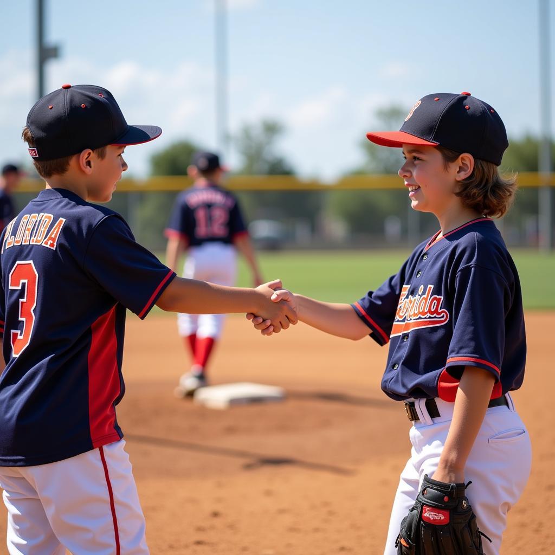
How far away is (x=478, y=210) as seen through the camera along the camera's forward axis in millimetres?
2174

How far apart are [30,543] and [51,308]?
0.70 metres

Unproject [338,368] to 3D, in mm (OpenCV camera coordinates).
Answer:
(634, 944, 7312)

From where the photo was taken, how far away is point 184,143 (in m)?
51.3

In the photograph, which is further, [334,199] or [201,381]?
[334,199]

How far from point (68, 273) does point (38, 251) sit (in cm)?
12

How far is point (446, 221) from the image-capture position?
7.16ft

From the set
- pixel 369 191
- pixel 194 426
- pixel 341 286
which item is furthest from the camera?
pixel 369 191

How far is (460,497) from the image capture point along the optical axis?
6.03ft

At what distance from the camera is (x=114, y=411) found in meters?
2.10

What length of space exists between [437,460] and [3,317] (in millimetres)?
1354

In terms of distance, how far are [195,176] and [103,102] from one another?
15.3 ft

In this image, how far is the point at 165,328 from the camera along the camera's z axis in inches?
410

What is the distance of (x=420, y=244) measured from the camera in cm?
242

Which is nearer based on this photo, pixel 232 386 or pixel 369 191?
pixel 232 386

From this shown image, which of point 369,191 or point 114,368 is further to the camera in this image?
point 369,191

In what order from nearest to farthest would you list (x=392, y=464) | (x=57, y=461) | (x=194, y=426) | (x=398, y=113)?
(x=57, y=461) < (x=392, y=464) < (x=194, y=426) < (x=398, y=113)

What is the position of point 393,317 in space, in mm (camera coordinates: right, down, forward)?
(416, 143, 2518)

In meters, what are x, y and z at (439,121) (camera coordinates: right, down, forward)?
(0.48, -0.46, 2.08)

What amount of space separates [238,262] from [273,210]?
6.65ft

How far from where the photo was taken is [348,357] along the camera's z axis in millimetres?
7926

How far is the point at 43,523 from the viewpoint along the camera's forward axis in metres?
2.06

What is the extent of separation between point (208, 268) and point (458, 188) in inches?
178
